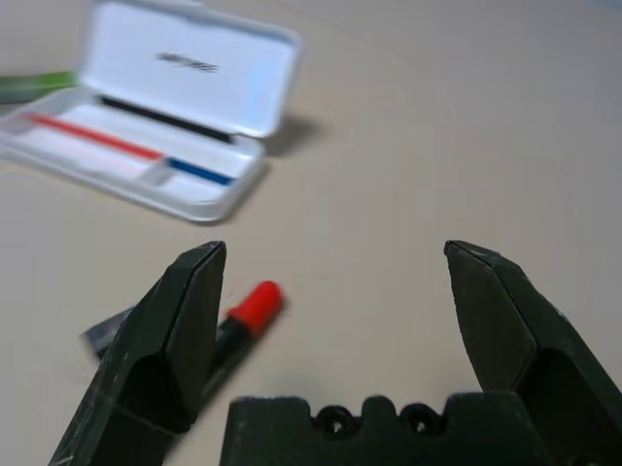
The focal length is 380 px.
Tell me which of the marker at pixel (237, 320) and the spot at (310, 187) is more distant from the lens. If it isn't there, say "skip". spot at (310, 187)
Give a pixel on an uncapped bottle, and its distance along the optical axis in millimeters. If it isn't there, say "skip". skip
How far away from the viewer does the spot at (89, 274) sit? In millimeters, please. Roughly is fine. 223
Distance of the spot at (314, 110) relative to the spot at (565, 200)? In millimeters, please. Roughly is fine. 243
